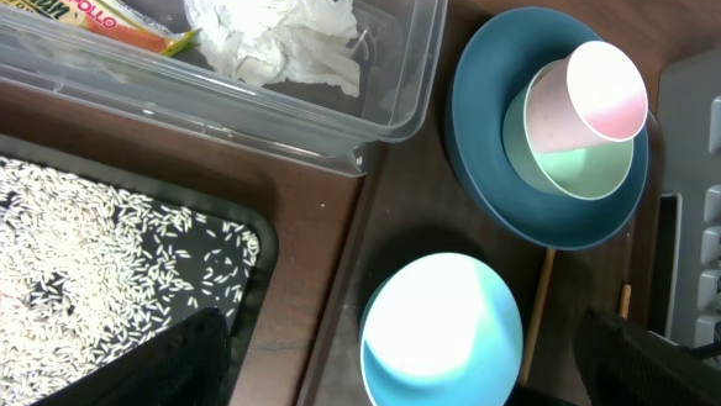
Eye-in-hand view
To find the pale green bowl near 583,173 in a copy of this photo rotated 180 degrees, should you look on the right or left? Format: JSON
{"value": "left"}

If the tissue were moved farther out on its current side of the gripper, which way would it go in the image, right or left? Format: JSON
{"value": "left"}

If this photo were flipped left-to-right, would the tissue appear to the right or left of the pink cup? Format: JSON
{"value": "right"}

